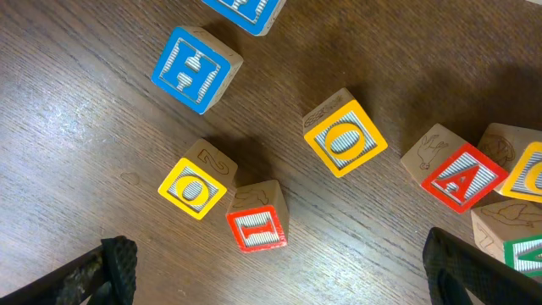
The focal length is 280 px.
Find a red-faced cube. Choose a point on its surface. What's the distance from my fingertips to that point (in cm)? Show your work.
Where the fingertips would meet: at (268, 250), depth ≈ 9.5 cm
Red-faced cube: at (258, 215), depth ≈ 15.6 cm
Ahead = object depth - fingertip depth = 15.6 - 9.5 = 6.1 cm
Right of the fingertips ≈ -0.6 cm
Down from the fingertips ≈ 0.2 cm
Straight-line distance = sqrt(ahead^2 + right^2 + down^2) = sqrt(6.1^2 + (-0.6)^2 + 0.2^2) = 6.1 cm
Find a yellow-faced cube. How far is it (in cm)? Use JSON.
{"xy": [343, 136], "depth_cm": 13.2}
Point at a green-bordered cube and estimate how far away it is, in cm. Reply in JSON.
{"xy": [522, 249], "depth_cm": 14.7}
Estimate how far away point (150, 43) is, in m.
0.153
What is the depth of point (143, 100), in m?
0.167
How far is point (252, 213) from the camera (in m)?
0.155
